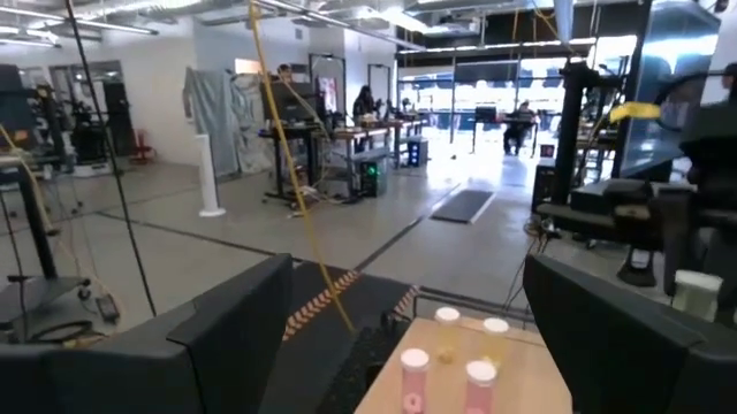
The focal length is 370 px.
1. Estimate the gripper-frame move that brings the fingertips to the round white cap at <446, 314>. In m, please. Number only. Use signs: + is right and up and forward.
(0.075, -0.205, 0.268)
